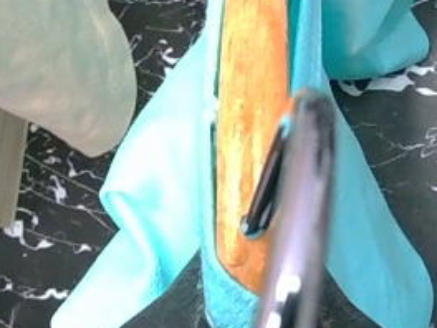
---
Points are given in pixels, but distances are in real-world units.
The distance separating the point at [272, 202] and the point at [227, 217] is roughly 7 mm.
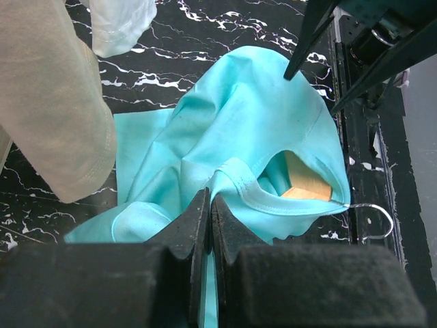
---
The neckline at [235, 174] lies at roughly 155 mm from the camera.
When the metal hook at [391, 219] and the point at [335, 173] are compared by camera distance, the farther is the metal hook at [391, 219].
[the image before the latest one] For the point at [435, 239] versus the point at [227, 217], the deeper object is the point at [435, 239].
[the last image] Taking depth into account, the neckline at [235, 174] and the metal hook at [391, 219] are 361 mm apart.
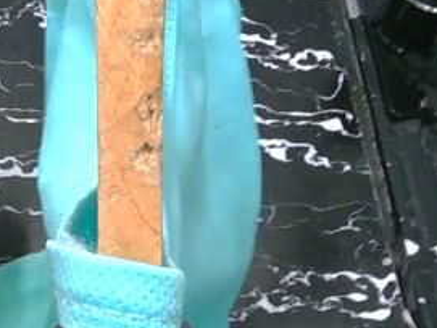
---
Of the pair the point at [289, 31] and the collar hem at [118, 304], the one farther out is the point at [289, 31].
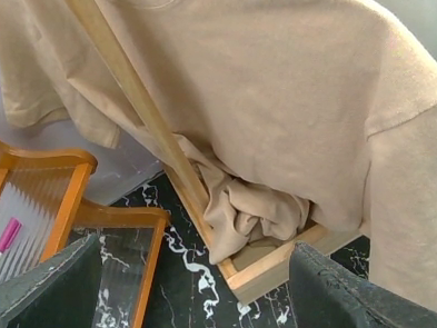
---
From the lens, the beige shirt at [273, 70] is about 260 mm away.
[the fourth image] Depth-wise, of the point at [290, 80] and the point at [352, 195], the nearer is the point at [290, 80].
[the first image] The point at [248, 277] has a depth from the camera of 99 mm.
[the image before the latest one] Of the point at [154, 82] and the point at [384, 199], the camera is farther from the point at [384, 199].
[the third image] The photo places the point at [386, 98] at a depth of 606 mm.
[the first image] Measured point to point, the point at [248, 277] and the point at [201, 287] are 19 mm apart.
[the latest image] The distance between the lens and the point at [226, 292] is 524 mm.
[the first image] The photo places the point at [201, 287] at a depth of 116 mm.
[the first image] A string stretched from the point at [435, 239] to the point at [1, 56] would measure 295 mm.
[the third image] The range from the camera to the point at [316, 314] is 482 mm.
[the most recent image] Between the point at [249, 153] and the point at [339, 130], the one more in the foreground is the point at [339, 130].
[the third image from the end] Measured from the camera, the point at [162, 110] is 375 mm away.
